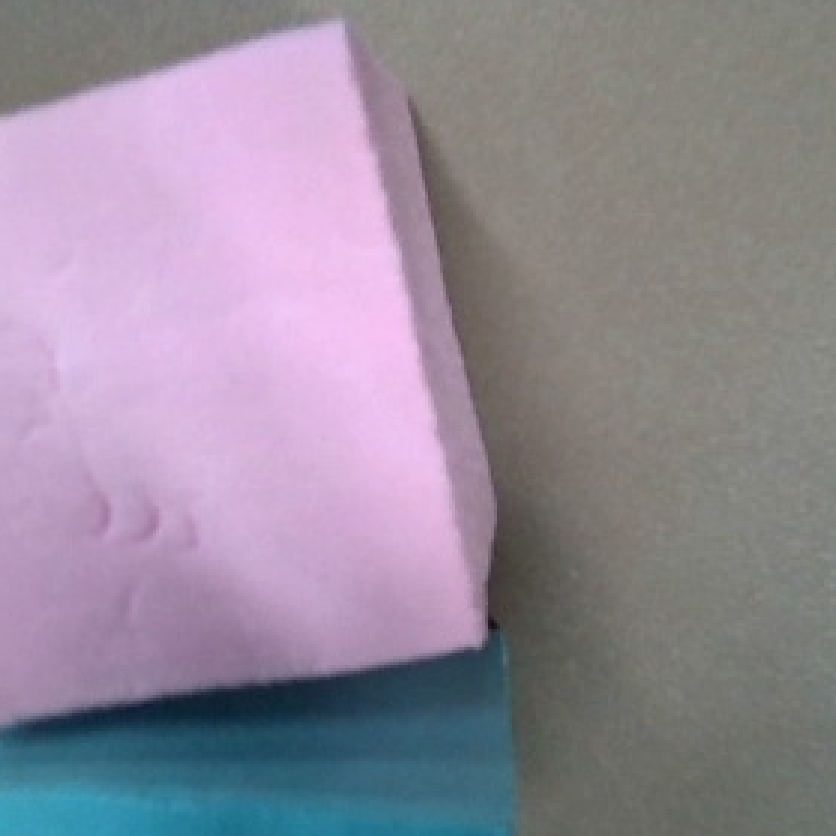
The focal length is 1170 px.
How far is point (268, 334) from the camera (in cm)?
10.7
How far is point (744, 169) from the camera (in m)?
0.154
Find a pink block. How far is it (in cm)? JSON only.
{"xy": [118, 349], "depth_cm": 10.9}
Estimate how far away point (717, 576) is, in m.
0.167
